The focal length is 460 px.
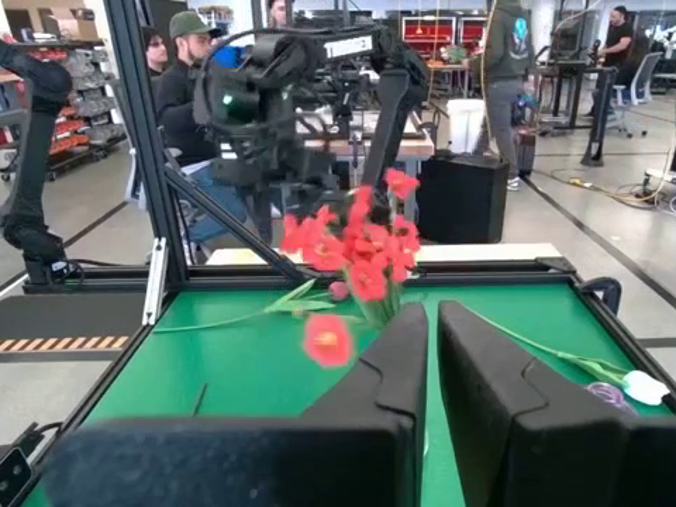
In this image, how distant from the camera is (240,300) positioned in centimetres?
84.3

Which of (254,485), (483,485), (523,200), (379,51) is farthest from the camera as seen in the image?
(523,200)

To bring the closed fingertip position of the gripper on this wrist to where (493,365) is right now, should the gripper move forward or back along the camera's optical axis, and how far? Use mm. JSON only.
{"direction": "back", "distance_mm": 37}

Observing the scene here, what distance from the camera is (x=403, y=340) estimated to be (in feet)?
0.268

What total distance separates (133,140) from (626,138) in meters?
5.773

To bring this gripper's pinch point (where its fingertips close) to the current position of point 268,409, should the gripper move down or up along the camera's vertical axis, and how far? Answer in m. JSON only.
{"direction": "down", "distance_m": 0.178}

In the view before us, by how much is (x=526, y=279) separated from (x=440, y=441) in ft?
1.416

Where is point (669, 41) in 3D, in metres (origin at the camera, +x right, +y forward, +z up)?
(3.494, 4.400, 2.239)

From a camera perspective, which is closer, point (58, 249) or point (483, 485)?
point (483, 485)

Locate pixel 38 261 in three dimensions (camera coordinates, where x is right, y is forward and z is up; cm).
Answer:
(-52.8, 85.4, -1.4)

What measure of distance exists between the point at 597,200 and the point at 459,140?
129.3 centimetres

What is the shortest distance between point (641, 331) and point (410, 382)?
241.1 centimetres

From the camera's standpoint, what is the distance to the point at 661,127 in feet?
16.450

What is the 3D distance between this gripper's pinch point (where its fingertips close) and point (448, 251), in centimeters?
89.5

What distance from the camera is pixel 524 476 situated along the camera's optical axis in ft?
0.183

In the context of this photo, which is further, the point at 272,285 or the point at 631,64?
the point at 631,64

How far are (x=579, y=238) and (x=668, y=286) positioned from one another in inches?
28.00

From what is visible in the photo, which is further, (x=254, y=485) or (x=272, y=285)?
(x=272, y=285)

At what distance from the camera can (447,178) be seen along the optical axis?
2.857m

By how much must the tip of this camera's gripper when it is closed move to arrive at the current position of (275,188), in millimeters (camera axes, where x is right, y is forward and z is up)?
(-103, 510, 105)

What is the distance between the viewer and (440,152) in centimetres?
306.2

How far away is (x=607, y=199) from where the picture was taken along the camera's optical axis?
12.014ft

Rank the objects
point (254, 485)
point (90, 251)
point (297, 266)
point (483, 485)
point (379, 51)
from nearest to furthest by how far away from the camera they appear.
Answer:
point (254, 485) < point (483, 485) < point (379, 51) < point (297, 266) < point (90, 251)

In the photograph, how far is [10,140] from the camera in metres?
4.063

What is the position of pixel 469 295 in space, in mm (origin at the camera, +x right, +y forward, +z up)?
(242, 814, -76)

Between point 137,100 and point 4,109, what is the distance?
4.193 m

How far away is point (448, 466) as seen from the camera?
479 millimetres
